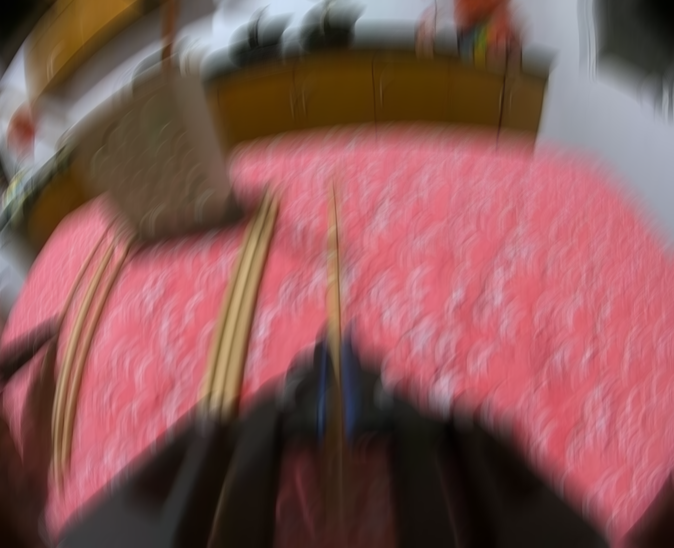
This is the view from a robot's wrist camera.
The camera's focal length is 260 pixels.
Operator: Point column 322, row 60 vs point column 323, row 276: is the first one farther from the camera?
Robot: yes
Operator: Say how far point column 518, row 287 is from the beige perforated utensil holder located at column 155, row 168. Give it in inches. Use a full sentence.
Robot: A straight line from point column 518, row 287 to the beige perforated utensil holder located at column 155, row 168 would be 10.6 inches long.
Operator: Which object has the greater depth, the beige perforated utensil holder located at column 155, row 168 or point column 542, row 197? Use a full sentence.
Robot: In this photo, of the beige perforated utensil holder located at column 155, row 168 and point column 542, row 197, the more distant one is point column 542, row 197.
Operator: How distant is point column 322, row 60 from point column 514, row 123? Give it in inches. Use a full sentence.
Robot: The segment joining point column 514, row 123 and point column 322, row 60 has a length of 47.5 inches.
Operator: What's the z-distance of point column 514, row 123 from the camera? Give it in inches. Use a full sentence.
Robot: The depth at point column 514, row 123 is 44.5 inches.
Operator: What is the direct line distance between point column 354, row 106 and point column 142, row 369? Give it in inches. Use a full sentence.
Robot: Measured in 3D, the distance from point column 354, row 106 to point column 142, row 369 is 53.1 inches.
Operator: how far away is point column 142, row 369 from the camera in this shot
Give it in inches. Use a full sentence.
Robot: The estimated depth of point column 142, row 369 from the camera is 5.0 inches.
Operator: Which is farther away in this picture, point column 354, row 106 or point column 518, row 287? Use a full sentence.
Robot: Between point column 518, row 287 and point column 354, row 106, the one that lies farther from the camera is point column 354, row 106.
